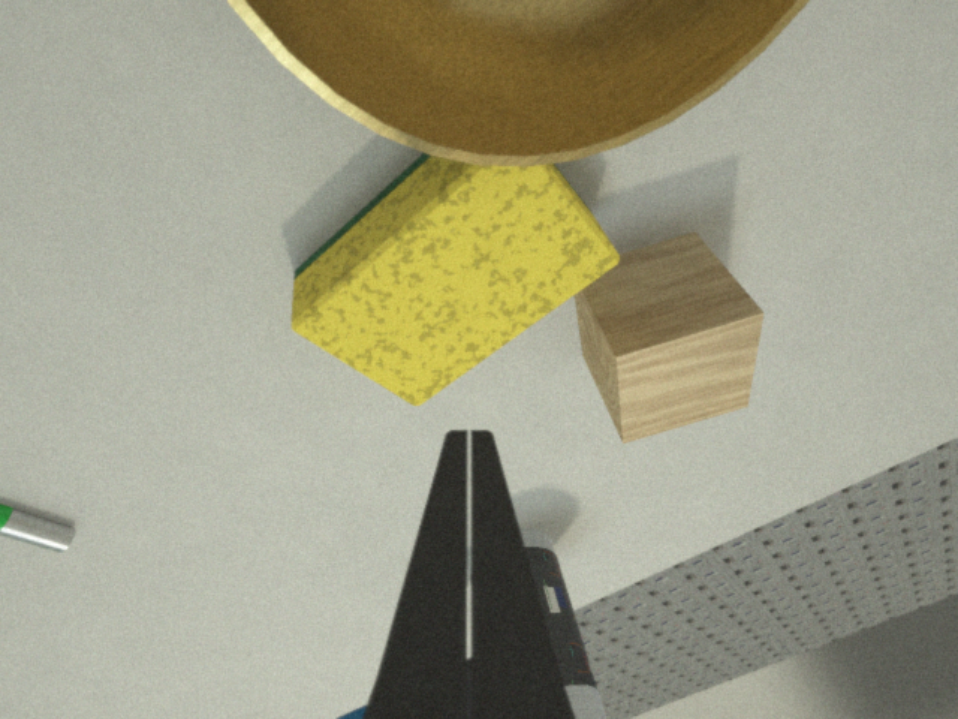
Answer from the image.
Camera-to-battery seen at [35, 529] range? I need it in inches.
12.1 in

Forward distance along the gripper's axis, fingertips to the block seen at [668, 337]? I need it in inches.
3.3 in

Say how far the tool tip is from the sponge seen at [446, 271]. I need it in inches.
3.4 in

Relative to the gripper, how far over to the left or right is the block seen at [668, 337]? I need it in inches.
right 3.1 in

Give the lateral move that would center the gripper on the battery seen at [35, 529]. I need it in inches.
left 9.1 in

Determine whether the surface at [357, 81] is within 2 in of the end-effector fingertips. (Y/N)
N

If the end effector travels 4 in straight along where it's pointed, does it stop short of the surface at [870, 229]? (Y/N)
Y

